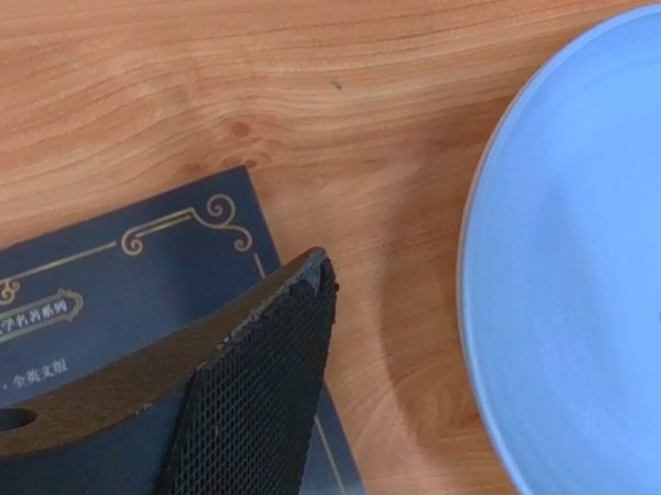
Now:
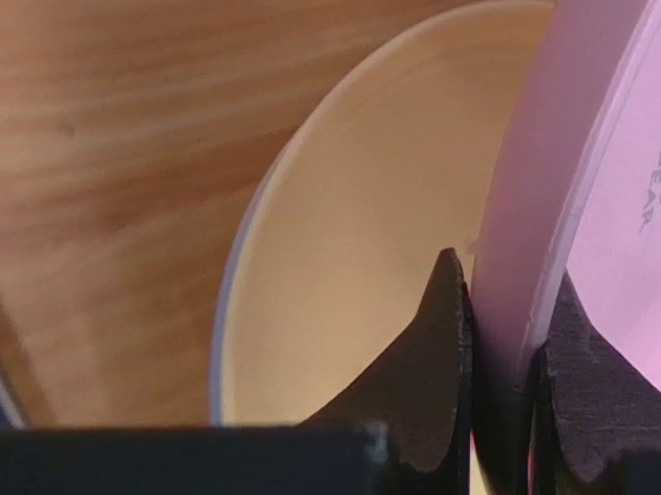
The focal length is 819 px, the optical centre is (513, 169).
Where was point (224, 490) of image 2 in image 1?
on the gripper
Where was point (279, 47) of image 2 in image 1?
[507, 25]
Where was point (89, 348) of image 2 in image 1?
[349, 271]
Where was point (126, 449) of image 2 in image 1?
on the gripper
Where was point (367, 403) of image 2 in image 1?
on the gripper
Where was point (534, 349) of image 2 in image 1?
on the gripper
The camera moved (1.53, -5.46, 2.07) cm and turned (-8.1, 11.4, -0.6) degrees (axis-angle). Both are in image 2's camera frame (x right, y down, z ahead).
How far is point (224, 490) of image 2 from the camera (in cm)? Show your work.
In image 1: it moves with the camera, so can't triangulate
Depth ~ 3.2 cm
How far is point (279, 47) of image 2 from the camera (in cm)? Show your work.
In image 1: (507, 25)
Lens distortion: small
Without the rotation = (507, 25) rotated by (8.1, -11.4, 0.6) degrees = (340, -104)
Disparity in y = -104 - 47 = -151 px
Pixels from centre = -104 - 169 = -273 px
Depth = (focal length * move down - pixels from centre * move ahead) / disparity = (819 * (-5.46) - (-273) * 2.07) / (-151) = (-4471.74 - (-565.11)) / (-151) = -3906.63 / (-151) = 25.9 cm
